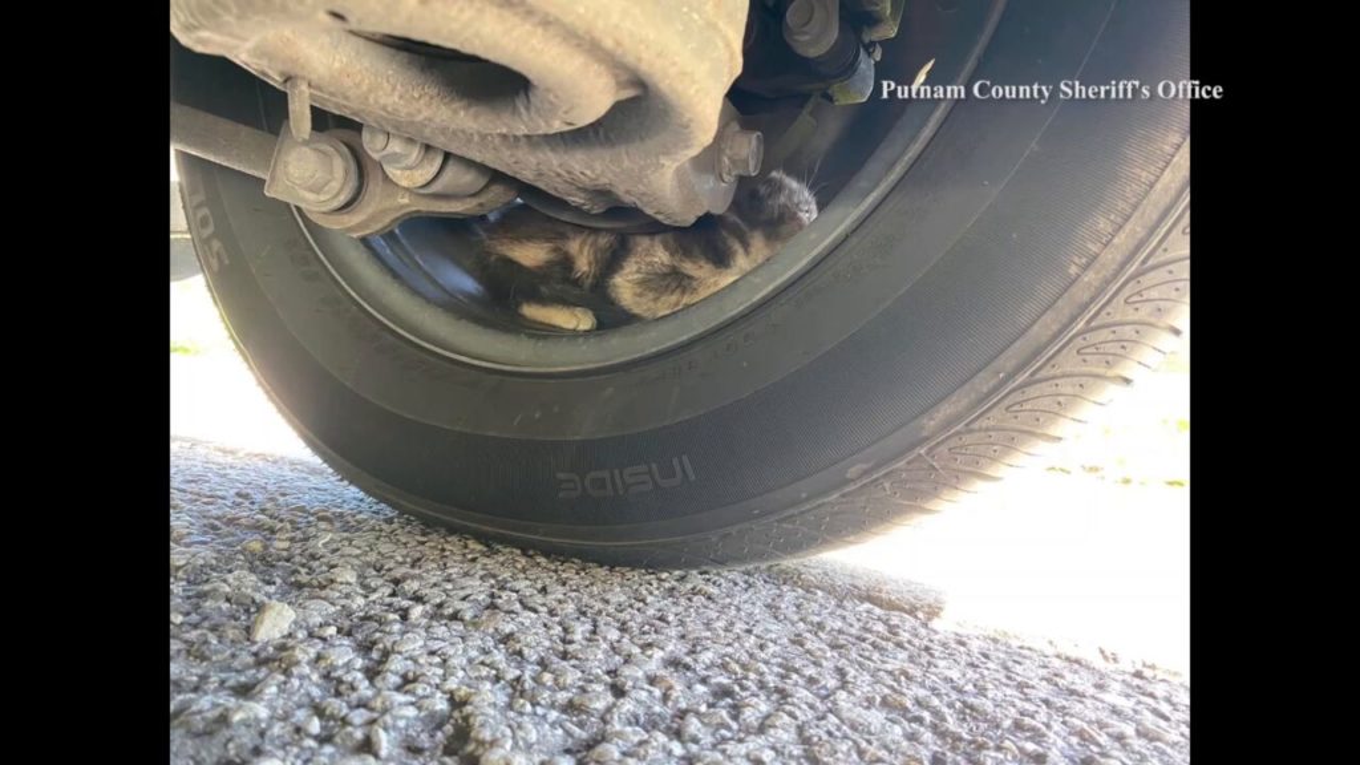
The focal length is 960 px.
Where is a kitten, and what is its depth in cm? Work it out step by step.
Location: (638, 262)
Edge pixels: (492, 286), (814, 215)
Size in pixels = √((814 - 492)² + (286 - 215)²) = 330 px
Real size ≈ 22.0 cm
Distance = focal length × real size / size in pixels = 960 × 22.0 / 330 = 64.0 cm
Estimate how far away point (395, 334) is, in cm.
61.3
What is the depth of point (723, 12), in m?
0.362
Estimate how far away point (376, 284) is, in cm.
61.8
